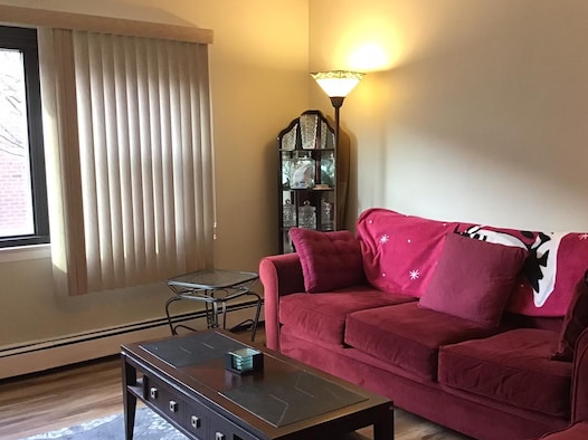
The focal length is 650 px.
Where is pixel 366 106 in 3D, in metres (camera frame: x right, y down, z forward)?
(0.49, -0.77, 4.40)

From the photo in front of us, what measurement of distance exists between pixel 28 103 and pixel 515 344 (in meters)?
2.91

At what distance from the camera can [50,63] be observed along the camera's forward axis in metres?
3.63

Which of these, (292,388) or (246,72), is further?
(246,72)

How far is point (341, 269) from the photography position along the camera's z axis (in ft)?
12.5

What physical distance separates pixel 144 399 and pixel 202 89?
87.9 inches

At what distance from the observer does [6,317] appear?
12.1ft

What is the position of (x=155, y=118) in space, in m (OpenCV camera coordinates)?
(-0.86, -0.63, 4.05)

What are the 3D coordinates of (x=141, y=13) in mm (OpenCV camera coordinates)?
(-940, -1270, 4031)

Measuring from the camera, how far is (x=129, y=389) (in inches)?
109

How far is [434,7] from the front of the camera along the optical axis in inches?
153

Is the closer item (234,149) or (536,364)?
(536,364)

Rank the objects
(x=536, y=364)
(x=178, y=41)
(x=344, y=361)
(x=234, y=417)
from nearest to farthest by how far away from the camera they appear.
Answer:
(x=234, y=417) → (x=536, y=364) → (x=344, y=361) → (x=178, y=41)

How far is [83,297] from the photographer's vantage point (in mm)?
3962

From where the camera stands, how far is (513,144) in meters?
3.53

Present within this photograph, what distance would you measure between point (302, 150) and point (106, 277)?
5.15 feet

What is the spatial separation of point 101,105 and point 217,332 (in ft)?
5.34

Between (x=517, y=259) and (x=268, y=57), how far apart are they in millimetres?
2422

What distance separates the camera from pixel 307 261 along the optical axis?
147 inches

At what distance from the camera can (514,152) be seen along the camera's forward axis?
3.53m

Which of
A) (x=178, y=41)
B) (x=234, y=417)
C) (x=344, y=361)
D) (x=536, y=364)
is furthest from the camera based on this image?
(x=178, y=41)

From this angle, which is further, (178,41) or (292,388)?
(178,41)

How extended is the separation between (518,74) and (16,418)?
312 centimetres
